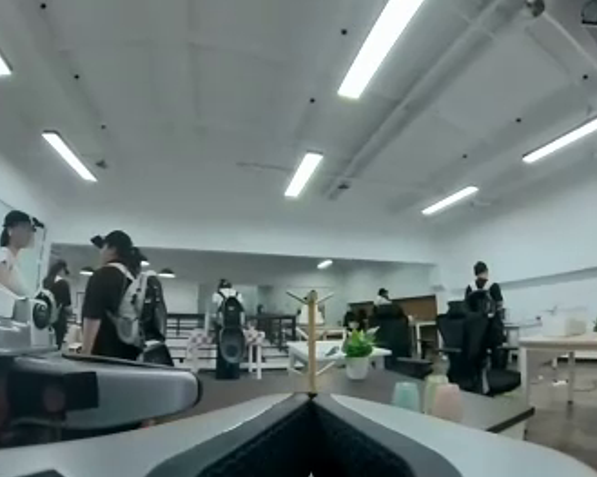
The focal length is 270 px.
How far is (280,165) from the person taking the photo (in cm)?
482.7

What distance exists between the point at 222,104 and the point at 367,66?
7.257 ft

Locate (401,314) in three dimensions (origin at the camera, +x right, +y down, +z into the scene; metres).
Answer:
(1.198, 0.883, 2.980)

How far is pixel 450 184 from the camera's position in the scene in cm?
466.1

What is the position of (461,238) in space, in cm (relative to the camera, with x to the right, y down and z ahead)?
(342.4, -3.5, 521.9)

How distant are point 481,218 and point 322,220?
3.223 meters

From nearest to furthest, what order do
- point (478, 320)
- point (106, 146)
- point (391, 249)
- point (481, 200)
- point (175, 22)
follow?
point (478, 320), point (175, 22), point (106, 146), point (481, 200), point (391, 249)

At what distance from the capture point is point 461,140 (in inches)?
141.04

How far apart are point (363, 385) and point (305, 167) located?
110.74 inches

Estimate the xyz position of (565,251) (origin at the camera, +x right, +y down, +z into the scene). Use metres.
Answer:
(4.112, 0.131, 3.174)

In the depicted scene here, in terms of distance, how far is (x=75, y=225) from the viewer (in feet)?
13.892

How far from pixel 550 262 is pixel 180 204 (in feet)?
21.014

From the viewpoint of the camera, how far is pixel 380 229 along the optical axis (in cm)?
577.5

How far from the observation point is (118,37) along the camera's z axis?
7.563ft

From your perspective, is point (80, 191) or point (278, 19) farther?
point (80, 191)

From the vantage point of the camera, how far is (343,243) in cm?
551.4

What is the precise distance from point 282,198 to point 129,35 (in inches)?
143.14

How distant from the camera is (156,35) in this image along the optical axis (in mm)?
2385

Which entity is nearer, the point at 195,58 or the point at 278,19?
the point at 278,19

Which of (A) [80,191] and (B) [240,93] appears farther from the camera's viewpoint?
(A) [80,191]

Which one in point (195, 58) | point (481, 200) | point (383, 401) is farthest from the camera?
point (481, 200)

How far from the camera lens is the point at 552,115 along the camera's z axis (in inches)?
103.95

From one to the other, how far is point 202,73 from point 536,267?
5656 mm
